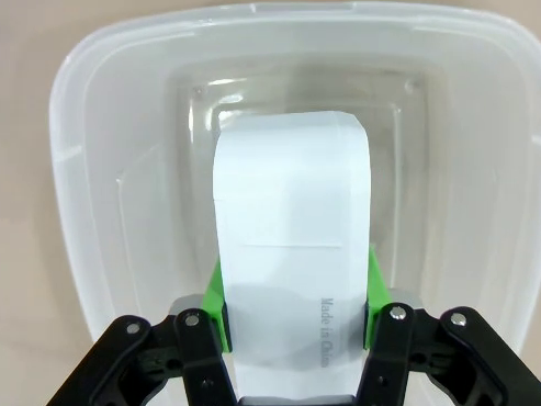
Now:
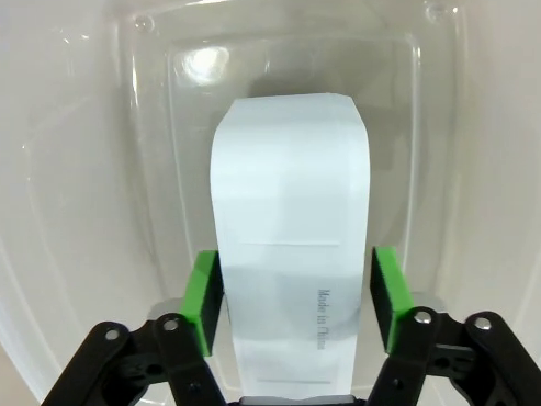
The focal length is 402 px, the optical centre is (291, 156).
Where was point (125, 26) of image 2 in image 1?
[186, 93]
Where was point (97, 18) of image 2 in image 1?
[163, 85]
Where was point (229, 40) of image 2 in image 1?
[259, 105]
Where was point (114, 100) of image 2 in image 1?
[173, 146]
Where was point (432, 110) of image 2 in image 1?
[410, 158]
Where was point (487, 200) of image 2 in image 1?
[451, 225]
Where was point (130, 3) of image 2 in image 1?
[187, 75]
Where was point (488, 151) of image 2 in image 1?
[451, 189]
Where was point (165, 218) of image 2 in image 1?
[207, 238]
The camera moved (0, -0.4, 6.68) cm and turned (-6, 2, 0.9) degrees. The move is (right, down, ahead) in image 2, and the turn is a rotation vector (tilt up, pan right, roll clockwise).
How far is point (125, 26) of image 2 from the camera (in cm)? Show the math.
Same point in image 1: (186, 93)
Lens distortion: too large to triangulate
Estimated depth ≈ 16.7 cm
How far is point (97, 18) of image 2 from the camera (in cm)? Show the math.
Same point in image 1: (163, 85)
Lens distortion: too large to triangulate
Estimated depth ≈ 15.6 cm
